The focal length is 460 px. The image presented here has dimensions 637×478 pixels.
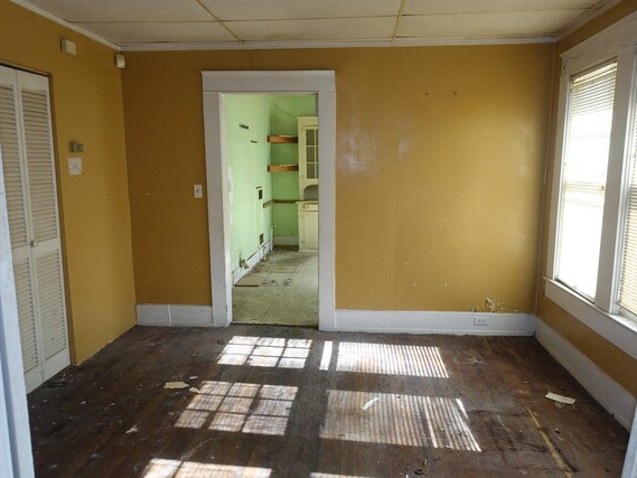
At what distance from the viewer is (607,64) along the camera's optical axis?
312 cm

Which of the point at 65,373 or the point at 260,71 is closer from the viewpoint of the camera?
the point at 65,373

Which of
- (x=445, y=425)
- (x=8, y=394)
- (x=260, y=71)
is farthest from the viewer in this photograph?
(x=260, y=71)

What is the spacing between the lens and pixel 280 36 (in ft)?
13.1

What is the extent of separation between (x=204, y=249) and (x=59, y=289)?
4.32 ft

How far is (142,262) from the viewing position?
182 inches

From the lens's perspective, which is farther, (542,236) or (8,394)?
(542,236)

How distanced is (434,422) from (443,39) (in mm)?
3131

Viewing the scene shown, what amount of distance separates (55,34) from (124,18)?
0.51m

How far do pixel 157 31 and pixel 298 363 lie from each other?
2963mm

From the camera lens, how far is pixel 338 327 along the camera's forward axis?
14.8ft

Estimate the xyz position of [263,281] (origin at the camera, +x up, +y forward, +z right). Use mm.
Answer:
(-578, 6318, -743)

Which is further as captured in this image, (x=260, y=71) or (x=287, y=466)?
(x=260, y=71)

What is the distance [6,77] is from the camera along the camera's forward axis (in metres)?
3.01

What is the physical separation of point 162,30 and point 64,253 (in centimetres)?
195

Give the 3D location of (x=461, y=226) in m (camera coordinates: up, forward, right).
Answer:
(0.11, 4.28, 1.33)

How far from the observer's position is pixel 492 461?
2.54 m

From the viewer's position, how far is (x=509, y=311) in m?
4.33

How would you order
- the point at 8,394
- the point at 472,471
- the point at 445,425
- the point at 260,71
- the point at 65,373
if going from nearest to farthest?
the point at 8,394
the point at 472,471
the point at 445,425
the point at 65,373
the point at 260,71

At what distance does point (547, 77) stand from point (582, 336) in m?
2.23

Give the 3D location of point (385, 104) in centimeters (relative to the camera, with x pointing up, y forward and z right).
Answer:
(122, 420, 61)

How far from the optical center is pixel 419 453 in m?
2.62

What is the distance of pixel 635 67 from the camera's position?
278cm
